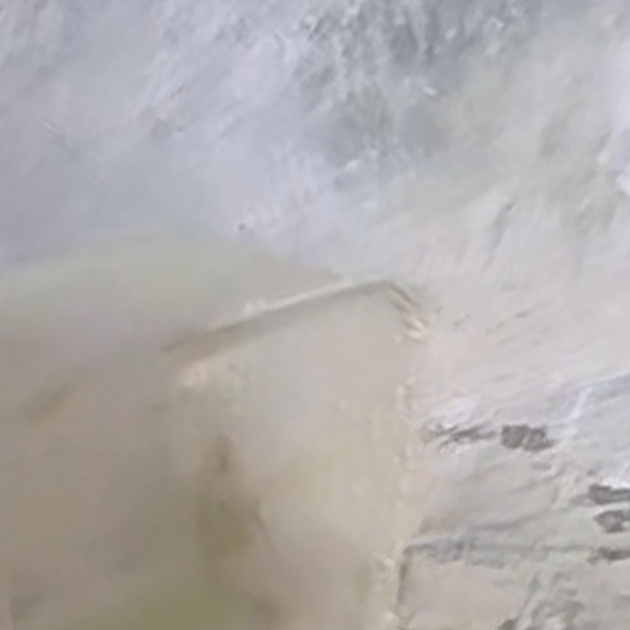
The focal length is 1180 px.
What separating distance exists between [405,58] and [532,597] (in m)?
0.25

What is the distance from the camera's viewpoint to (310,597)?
0.36 metres

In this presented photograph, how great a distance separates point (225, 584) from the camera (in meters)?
0.39

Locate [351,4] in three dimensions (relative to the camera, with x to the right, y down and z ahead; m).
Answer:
(0.009, -0.082, 0.317)

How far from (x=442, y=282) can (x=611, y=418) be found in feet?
0.29

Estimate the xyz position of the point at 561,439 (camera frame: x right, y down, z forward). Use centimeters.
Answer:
(8.7, 4.4, 42.4)

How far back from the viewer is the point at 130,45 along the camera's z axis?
32.3 centimetres

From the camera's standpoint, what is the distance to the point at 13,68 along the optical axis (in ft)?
1.07

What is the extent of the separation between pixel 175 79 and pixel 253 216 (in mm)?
49

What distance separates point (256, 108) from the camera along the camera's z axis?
0.34 m

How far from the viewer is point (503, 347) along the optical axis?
394 mm

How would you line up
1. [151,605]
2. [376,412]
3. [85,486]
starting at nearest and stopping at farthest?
[376,412] < [85,486] < [151,605]

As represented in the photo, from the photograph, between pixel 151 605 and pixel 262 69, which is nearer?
pixel 262 69

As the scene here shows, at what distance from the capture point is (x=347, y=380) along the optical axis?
0.31 metres

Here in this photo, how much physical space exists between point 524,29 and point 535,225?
2.54 inches

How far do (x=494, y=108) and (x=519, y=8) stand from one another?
0.03m

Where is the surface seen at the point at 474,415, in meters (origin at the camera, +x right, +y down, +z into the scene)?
(0.055, 0.035, 0.415)

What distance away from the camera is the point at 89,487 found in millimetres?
348

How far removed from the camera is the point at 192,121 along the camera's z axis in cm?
33.9

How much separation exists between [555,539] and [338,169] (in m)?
0.19

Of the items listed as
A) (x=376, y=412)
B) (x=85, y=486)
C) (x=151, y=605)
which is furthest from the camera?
(x=151, y=605)
